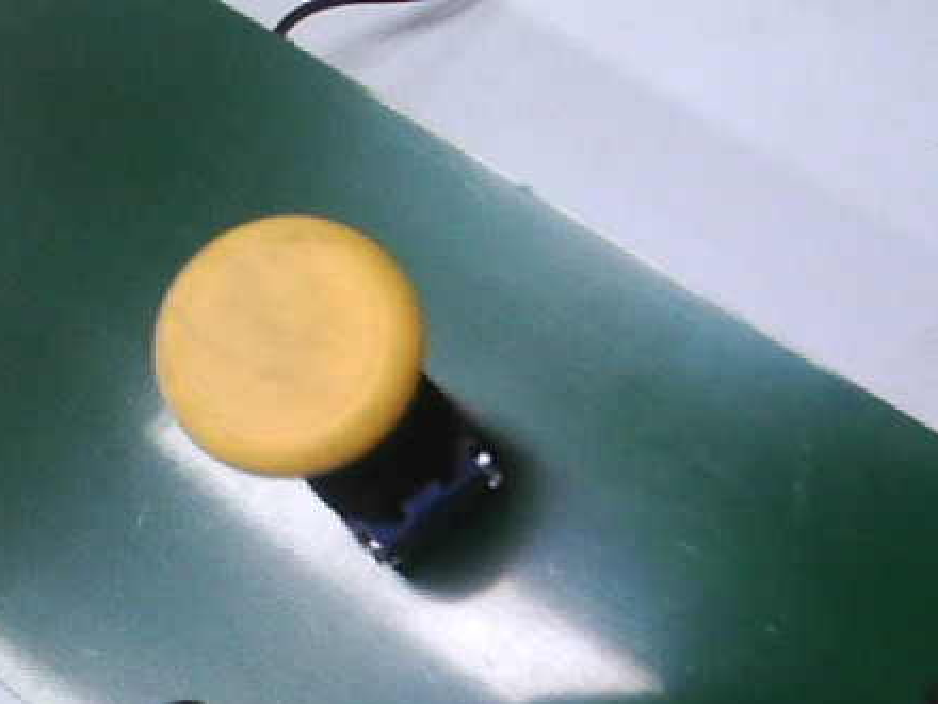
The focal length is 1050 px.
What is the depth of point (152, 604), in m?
0.212
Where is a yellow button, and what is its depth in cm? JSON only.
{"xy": [290, 331], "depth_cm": 13.5}
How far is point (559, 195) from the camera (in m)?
0.305
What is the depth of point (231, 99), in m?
0.236
